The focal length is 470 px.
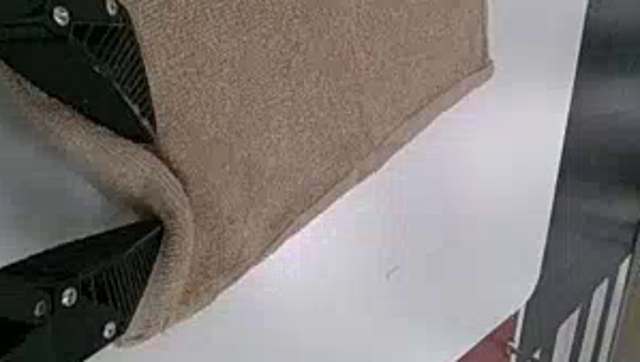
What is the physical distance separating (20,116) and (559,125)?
52.5 centimetres

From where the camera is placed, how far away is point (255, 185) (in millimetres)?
250

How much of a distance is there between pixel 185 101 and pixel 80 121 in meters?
0.05

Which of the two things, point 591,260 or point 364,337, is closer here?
point 364,337

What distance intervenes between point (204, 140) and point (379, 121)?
0.12 meters

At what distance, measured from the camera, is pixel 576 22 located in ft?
1.63

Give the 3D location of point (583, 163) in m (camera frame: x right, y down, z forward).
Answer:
(1.985, -0.131, 3.473)

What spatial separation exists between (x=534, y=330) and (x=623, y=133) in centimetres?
204.2

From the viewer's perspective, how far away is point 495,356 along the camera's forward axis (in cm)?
299.9

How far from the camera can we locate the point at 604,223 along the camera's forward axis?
436.9 cm

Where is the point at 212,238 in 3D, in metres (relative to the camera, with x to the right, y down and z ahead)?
(-0.055, 0.029, 0.239)

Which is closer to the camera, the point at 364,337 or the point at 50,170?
the point at 50,170

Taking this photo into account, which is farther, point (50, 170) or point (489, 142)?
point (489, 142)

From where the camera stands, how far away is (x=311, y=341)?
0.31 metres

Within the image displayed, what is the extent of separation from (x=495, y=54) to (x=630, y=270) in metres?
6.69

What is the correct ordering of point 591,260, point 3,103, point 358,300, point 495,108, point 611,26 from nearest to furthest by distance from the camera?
point 3,103 → point 358,300 → point 495,108 → point 611,26 → point 591,260

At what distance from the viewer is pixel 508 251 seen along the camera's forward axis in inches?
20.02

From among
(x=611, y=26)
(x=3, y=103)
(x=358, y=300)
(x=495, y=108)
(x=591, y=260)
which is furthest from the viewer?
(x=591, y=260)

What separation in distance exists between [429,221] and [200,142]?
0.22m

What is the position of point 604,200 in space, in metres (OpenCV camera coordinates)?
(2.579, 0.173, 4.181)

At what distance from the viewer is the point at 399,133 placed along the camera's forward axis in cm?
31.5

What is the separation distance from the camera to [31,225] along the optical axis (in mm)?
192

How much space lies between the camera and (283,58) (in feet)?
0.80
